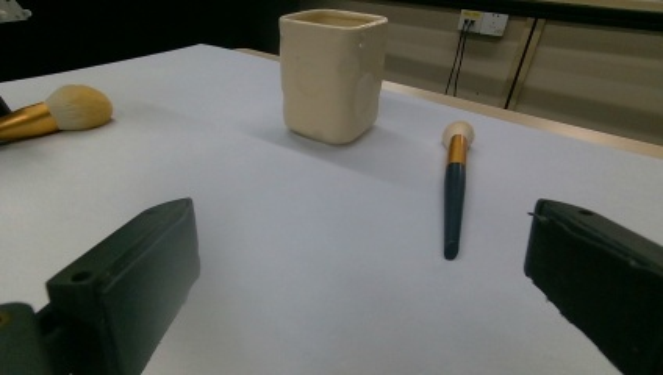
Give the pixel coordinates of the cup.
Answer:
[333, 74]

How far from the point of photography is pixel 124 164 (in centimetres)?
29.4

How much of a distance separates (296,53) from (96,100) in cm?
21.0

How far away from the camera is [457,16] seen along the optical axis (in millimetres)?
1333

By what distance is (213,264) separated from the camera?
20.5 centimetres

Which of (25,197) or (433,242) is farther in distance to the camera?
(25,197)

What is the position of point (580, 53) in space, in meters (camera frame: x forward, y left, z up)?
(1.197, -0.888, 0.472)

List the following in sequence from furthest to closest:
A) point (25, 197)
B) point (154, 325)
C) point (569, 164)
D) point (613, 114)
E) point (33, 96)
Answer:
point (613, 114)
point (33, 96)
point (569, 164)
point (25, 197)
point (154, 325)

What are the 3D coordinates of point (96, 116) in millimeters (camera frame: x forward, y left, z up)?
(339, 236, 71)

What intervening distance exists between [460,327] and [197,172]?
8.97 inches

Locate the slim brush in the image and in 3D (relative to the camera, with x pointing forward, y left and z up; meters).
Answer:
[452,188], at (0.260, -0.093, -0.001)

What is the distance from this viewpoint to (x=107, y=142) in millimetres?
324

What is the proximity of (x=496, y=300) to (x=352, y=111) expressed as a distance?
0.194m

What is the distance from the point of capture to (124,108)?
0.394 meters

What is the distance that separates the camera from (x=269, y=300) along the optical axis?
18.6 cm

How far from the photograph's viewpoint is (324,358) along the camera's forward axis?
16.1 cm

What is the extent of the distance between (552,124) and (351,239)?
0.386 meters

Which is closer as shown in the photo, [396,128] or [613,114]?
[396,128]

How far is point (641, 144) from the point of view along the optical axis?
407 mm
